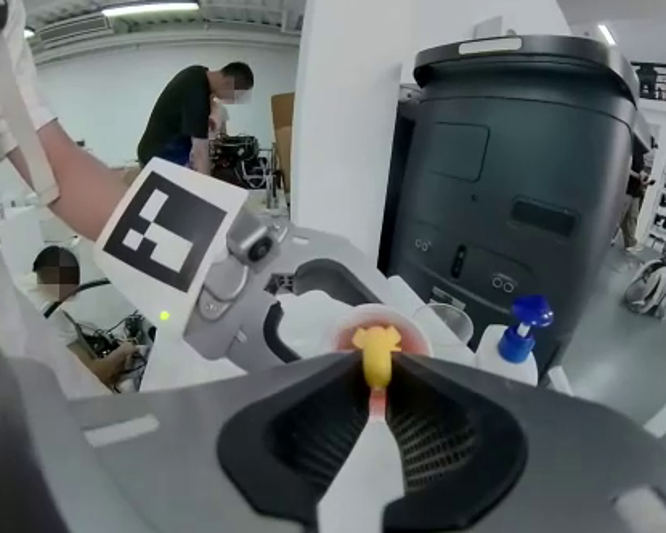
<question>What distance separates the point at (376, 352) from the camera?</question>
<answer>3.8 inches.</answer>
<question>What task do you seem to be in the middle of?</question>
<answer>Holding a yellow-tipped object near a pinkish bowl</answer>
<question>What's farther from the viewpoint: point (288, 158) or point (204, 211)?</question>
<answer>Point (288, 158).</answer>
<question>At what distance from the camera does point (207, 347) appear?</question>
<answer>5.7 inches.</answer>
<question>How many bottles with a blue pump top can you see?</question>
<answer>I can see one bottle with a blue pump top.</answer>
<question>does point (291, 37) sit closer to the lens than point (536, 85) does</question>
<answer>No.</answer>
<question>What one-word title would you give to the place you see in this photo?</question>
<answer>Workshop</answer>
